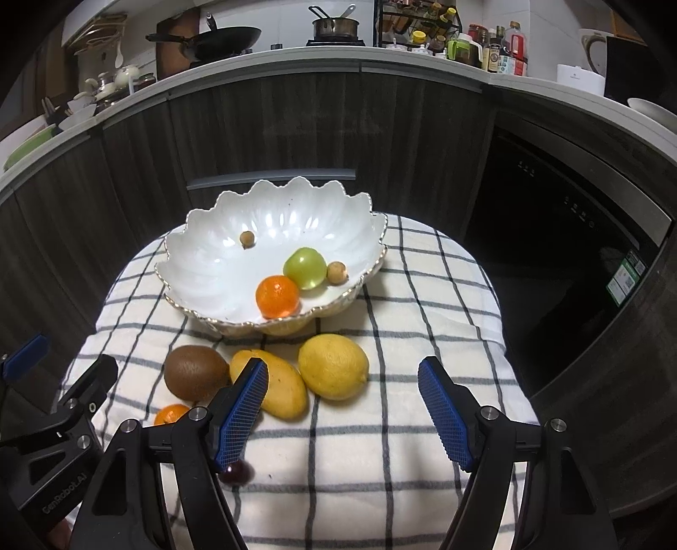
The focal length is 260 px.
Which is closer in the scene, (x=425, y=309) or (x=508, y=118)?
(x=425, y=309)

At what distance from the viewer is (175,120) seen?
569mm

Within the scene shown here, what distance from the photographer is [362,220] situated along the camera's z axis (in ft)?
1.116

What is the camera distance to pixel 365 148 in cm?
68.7

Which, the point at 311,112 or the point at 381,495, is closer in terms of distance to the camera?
the point at 381,495

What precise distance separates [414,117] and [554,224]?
474 mm

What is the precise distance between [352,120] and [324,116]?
0.079 m

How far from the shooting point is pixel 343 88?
55.3 cm

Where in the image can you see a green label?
(626, 277)

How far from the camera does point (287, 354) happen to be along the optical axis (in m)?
0.256

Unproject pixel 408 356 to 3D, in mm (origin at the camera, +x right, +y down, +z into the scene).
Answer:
(67, 67, 254)

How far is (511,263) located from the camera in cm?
58.7

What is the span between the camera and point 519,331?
55.1cm

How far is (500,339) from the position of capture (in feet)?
0.867

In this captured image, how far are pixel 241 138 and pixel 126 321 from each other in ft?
2.078

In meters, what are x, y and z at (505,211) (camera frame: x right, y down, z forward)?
(0.447, -0.217, 0.588)

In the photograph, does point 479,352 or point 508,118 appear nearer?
point 479,352

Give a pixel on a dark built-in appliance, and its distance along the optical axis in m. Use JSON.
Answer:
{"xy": [562, 236], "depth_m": 0.376}

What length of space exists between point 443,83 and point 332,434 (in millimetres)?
824
